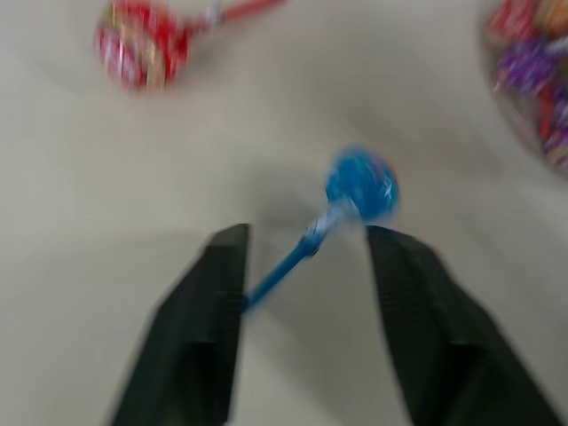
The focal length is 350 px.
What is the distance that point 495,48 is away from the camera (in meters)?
0.171

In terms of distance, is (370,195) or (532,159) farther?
(532,159)

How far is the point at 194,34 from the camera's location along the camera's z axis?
13.0cm

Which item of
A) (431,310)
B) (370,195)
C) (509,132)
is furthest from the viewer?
(509,132)

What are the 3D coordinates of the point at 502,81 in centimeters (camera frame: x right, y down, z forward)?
(10.6, -6.5, 16.7)

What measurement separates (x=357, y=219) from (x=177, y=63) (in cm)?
8.2

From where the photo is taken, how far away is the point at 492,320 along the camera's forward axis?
2.57 inches

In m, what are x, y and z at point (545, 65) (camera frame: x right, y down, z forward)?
(0.117, -0.066, 0.154)

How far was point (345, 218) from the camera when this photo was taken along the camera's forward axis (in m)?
0.113

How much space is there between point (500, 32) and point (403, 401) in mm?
175

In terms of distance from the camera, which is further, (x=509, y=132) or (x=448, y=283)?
(x=509, y=132)

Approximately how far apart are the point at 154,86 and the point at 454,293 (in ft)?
0.379

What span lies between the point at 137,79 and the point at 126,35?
0.53 inches

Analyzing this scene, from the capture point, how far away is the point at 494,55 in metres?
0.173

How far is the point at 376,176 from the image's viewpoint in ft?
0.359

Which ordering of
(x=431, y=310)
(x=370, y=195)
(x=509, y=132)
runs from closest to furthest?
(x=431, y=310) < (x=370, y=195) < (x=509, y=132)

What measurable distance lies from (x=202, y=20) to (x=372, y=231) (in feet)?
0.334

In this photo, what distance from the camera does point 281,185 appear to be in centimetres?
13.2

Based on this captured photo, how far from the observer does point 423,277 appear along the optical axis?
71mm

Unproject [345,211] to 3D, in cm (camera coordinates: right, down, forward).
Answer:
(2.0, -0.1, 11.0)

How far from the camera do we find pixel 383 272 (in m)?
0.094

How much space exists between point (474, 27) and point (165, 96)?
0.513 ft
